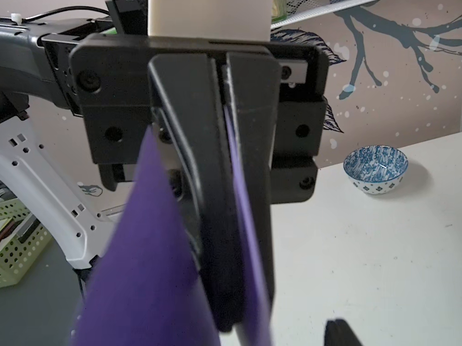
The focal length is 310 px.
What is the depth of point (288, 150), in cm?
14.9
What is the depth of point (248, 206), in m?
0.077
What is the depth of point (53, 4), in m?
0.580
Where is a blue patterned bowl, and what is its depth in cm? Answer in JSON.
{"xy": [374, 165], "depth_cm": 65.1}
